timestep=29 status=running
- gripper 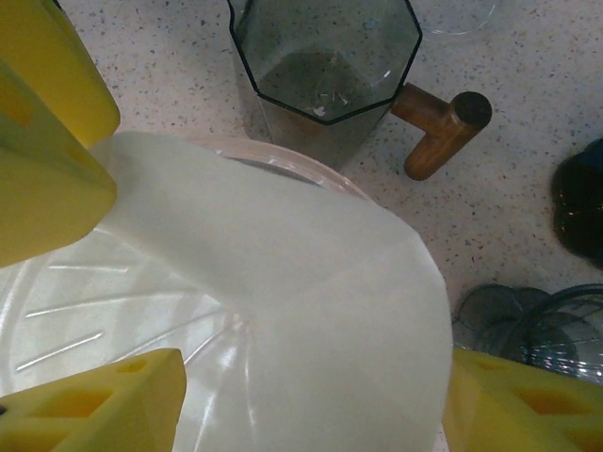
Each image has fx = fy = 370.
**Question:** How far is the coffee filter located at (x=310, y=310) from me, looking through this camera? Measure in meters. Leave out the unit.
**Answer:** 0.075

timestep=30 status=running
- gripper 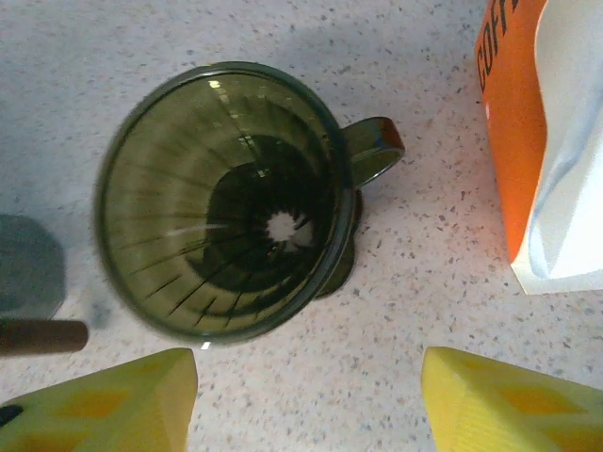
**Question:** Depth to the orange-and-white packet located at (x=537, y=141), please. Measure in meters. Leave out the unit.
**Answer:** 0.116

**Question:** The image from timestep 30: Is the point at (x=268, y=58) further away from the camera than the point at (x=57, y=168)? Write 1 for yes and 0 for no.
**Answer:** 0

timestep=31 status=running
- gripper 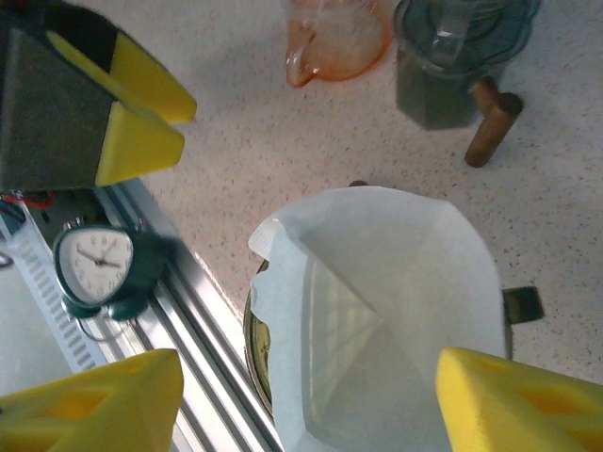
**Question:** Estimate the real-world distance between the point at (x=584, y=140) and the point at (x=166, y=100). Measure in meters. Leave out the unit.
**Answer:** 0.342

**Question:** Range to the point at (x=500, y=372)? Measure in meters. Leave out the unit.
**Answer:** 0.074

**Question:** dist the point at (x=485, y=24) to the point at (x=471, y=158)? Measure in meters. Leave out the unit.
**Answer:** 0.100

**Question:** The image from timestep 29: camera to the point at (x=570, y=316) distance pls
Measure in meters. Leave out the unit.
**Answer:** 0.202

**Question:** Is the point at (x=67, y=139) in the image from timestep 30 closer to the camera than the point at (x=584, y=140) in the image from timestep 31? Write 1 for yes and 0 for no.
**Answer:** 1

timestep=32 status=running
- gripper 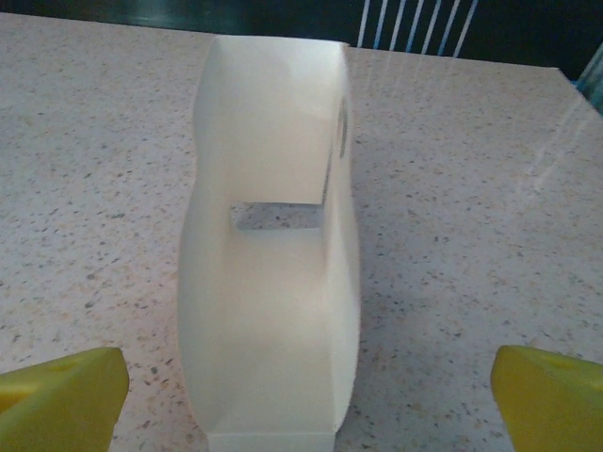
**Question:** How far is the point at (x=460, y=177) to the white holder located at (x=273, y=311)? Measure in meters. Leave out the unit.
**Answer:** 0.177

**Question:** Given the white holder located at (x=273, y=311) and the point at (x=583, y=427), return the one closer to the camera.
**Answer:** point at (x=583, y=427)

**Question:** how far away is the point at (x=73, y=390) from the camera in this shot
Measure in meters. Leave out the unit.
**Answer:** 0.074

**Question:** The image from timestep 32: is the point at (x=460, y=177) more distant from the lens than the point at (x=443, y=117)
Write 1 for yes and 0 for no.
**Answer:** 0

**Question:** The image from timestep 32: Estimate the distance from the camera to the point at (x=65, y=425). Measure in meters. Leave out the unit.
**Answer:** 0.072

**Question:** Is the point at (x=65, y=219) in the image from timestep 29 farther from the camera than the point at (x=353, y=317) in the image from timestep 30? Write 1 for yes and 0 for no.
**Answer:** 0

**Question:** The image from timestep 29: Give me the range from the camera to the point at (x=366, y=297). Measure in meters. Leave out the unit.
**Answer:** 0.070

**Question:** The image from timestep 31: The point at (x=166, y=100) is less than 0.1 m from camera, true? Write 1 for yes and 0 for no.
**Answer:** 0

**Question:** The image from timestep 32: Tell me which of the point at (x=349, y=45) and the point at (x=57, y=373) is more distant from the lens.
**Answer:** point at (x=349, y=45)

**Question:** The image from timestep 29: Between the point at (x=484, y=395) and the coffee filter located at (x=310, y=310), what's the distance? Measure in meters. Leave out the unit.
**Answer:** 0.036

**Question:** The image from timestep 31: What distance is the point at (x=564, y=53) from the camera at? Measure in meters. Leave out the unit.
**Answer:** 0.331

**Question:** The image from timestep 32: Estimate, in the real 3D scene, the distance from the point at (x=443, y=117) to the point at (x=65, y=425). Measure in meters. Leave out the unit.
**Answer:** 0.340

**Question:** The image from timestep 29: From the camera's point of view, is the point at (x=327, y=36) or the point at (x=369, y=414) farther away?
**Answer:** point at (x=327, y=36)

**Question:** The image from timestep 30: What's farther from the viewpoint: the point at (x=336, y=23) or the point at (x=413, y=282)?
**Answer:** point at (x=336, y=23)

